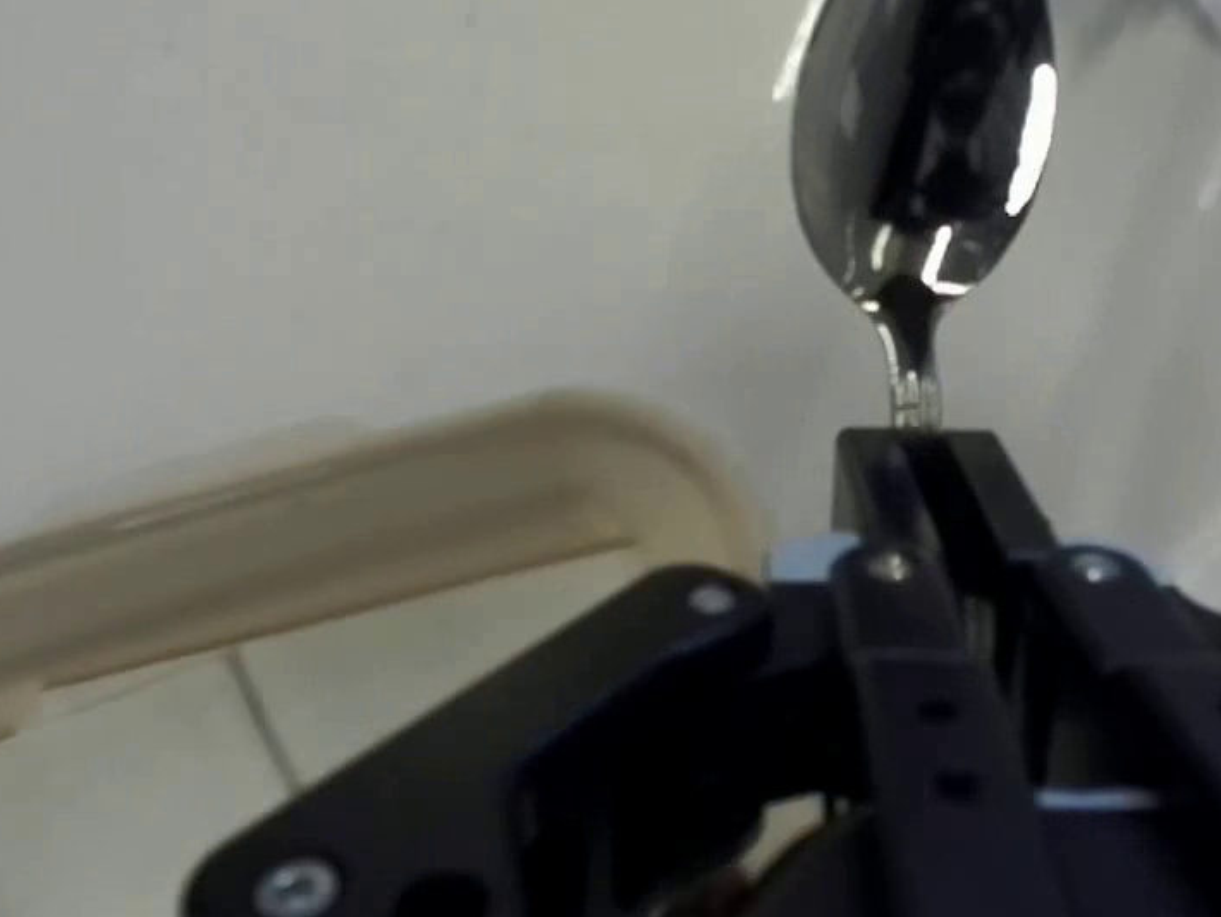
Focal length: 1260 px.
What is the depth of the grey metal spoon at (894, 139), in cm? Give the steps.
True size ≈ 3.4 cm
Endpoints: (794, 111), (1038, 181)
Size in the image = √((1038 − 794)² + (181 − 111)²) = 254 px
Distance = focal length × true size ÷ size in the image = 1260 × 3.4 ÷ 254 = 16.9 cm
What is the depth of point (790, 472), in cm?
25.1
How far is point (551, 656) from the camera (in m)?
0.111
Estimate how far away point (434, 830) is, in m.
0.090
